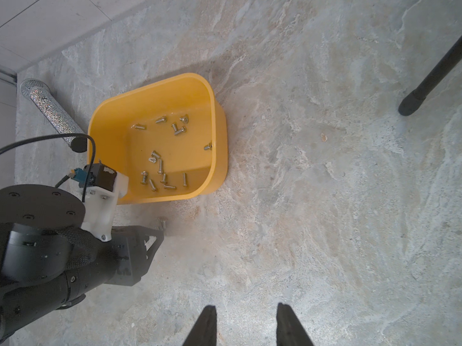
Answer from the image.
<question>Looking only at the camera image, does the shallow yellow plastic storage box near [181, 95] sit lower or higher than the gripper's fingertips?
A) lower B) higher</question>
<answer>B)</answer>
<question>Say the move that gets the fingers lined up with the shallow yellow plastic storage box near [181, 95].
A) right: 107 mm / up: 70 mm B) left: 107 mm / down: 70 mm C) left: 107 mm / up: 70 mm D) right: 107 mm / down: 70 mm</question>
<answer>C)</answer>
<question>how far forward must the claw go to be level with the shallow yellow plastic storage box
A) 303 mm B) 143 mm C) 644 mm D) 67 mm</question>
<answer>A)</answer>
